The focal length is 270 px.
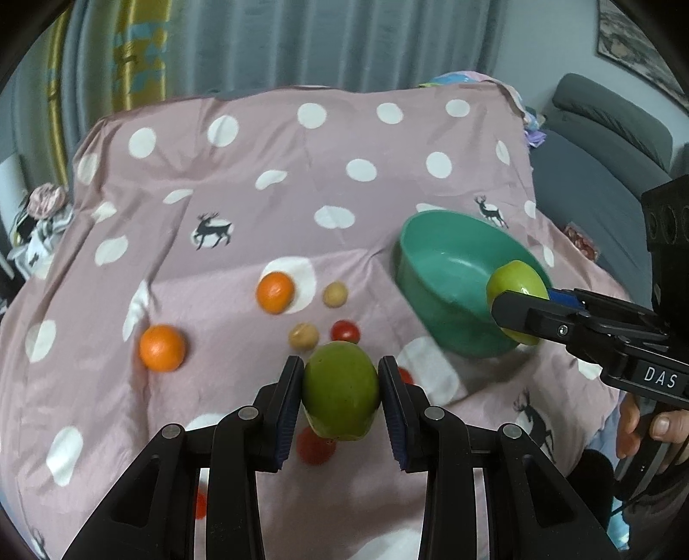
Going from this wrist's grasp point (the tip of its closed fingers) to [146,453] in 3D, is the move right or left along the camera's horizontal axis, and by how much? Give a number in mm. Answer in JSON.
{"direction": "left", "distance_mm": 57}

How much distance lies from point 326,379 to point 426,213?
28.0 centimetres

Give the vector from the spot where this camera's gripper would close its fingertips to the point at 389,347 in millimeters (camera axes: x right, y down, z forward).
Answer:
(47, 17, 122)

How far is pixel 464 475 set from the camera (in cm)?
5.0

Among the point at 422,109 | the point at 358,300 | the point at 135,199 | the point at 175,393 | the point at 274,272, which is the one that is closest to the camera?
the point at 175,393

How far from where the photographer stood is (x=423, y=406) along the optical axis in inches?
3.27

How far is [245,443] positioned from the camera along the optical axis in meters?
0.065

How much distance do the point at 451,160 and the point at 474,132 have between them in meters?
0.111

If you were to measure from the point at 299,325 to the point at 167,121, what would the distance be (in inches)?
21.00

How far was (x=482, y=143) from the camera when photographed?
1.732ft

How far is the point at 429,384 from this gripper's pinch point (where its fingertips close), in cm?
12.8

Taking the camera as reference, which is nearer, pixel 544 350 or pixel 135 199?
pixel 544 350

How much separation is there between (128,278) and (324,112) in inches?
20.79

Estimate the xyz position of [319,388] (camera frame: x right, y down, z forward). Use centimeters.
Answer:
(-0.9, 3.7, 9.9)

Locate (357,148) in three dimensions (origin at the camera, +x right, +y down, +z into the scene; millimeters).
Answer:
(34, -334, 546)

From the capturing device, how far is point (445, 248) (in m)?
0.359

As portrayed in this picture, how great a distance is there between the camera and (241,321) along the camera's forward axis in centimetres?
26.7

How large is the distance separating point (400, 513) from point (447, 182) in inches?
25.40

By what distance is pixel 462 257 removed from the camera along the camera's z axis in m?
0.363

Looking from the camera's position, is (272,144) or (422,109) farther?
(422,109)

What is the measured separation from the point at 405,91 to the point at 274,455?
78.0 centimetres

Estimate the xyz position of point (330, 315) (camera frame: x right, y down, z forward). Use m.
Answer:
(-0.013, 0.023, 0.288)

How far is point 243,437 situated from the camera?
0.212 ft

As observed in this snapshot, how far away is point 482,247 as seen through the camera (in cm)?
34.7

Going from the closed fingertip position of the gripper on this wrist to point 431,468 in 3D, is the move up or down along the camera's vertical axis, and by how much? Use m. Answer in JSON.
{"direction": "down", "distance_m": 0.017}

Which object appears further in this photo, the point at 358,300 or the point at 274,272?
the point at 358,300

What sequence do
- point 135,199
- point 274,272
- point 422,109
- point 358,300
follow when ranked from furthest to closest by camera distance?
point 422,109 > point 135,199 > point 358,300 > point 274,272
